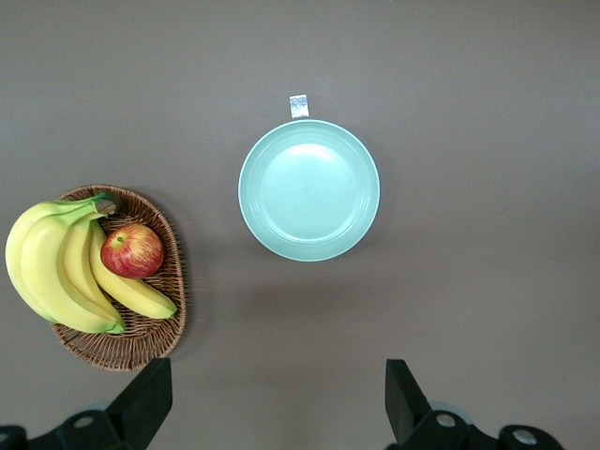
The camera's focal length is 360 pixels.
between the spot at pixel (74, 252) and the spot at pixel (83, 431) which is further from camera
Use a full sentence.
Of the spot at pixel (74, 252) and the spot at pixel (83, 431), the more remote from the camera is the spot at pixel (74, 252).
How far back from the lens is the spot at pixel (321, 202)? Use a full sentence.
The distance from the camera to the spot at pixel (321, 202) comes out to 530 millimeters.
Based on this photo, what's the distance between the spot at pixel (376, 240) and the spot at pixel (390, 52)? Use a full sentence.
The spot at pixel (376, 240) and the spot at pixel (390, 52) sit about 265 millimeters from each other.
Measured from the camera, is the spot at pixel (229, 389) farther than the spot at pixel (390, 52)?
Yes
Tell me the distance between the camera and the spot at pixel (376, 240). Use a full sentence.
The spot at pixel (376, 240) appears at a camera distance of 544 millimeters.
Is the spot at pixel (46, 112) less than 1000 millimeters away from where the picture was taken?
Yes
